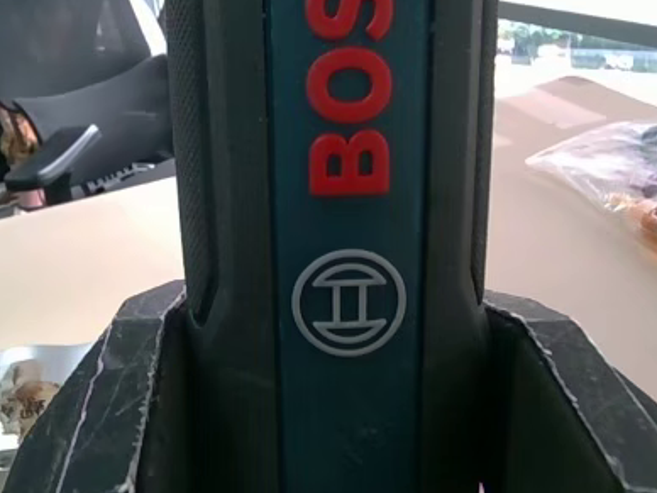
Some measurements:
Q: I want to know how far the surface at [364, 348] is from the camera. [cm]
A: Roughly 7.0 cm
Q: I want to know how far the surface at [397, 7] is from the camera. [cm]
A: Roughly 6.2 cm
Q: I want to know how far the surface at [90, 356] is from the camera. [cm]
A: Roughly 6.8 cm
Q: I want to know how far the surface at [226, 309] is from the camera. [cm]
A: Roughly 7.0 cm
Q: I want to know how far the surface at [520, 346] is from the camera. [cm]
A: Roughly 7.3 cm
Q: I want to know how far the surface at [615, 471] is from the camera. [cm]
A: Roughly 5.9 cm
